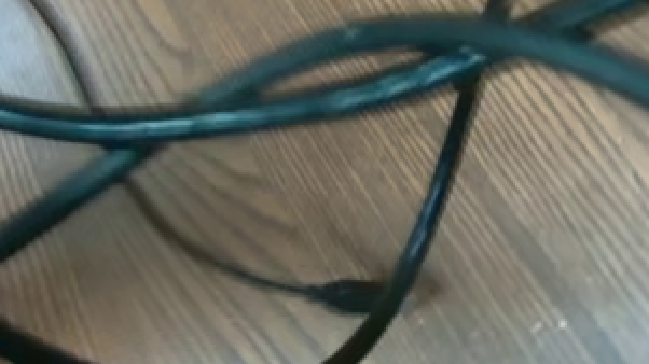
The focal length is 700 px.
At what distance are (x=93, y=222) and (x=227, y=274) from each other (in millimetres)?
94

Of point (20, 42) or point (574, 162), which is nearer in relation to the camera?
point (574, 162)

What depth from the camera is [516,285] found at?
310 mm

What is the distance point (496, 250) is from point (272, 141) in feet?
0.433

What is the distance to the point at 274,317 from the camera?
0.346 m

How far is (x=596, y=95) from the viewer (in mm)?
321

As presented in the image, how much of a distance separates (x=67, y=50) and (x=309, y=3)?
165 mm

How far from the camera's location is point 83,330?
38.4 centimetres

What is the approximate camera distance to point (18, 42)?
46.7 centimetres

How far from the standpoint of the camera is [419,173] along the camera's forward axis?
1.119 feet

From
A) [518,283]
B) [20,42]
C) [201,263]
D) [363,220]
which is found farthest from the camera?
[20,42]

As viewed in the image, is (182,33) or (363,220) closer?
(363,220)

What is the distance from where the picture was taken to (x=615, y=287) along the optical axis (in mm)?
295

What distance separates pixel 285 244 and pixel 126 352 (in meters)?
0.103

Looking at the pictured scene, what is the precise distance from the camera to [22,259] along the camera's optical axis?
0.412 metres

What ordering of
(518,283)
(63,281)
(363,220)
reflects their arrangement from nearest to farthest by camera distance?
(518,283) → (363,220) → (63,281)

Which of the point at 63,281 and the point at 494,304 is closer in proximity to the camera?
the point at 494,304

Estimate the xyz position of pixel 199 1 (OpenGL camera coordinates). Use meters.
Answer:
(-0.075, 0.109, -0.422)

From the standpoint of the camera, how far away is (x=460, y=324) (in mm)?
314

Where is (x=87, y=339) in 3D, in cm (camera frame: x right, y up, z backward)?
(-12.7, -8.4, -38.1)

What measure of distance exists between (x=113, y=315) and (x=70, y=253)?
49 millimetres

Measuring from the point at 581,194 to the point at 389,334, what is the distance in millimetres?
108

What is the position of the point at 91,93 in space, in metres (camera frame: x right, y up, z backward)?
(-0.142, 0.054, -0.431)
